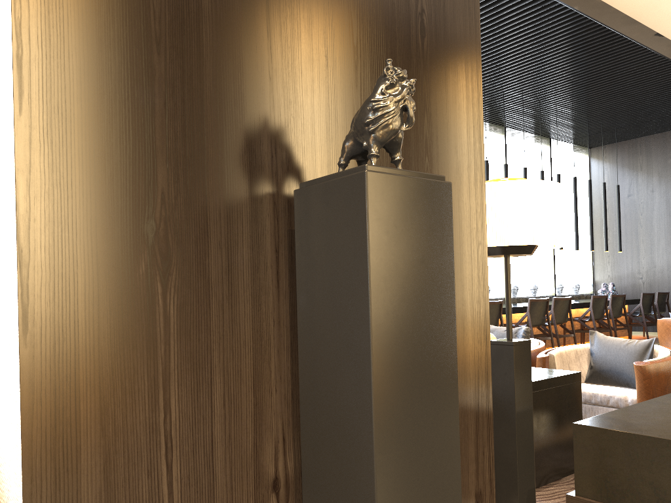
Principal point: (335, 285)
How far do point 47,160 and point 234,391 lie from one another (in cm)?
56

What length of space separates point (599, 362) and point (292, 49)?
3101 millimetres

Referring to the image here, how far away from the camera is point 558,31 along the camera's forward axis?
22.1 ft

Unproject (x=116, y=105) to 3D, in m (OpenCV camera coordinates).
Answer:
(-0.41, -0.34, 1.08)

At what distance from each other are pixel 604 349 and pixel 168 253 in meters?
3.28

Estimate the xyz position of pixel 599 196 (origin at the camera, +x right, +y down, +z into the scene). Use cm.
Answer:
(565, -190, 1240)

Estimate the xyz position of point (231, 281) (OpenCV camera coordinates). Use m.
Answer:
(-0.22, -0.01, 1.21)

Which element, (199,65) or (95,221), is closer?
(95,221)

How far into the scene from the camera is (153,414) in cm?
110

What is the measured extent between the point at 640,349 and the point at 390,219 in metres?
3.00

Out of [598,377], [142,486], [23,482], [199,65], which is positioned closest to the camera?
[23,482]

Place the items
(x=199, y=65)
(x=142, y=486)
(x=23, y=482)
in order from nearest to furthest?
(x=23, y=482) → (x=142, y=486) → (x=199, y=65)

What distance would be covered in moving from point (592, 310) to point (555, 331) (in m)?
1.07

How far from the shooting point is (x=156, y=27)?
1.13 metres

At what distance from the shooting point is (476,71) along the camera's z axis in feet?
5.70

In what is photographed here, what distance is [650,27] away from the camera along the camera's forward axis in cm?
728

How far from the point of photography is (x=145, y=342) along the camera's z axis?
1.10 m

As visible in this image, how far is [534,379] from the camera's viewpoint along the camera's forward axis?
2.86 m

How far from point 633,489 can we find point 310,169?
139 centimetres

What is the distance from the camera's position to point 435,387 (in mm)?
1165

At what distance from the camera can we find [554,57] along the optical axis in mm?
7552

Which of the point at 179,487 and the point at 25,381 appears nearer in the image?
the point at 25,381

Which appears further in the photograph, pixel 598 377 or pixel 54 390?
pixel 598 377
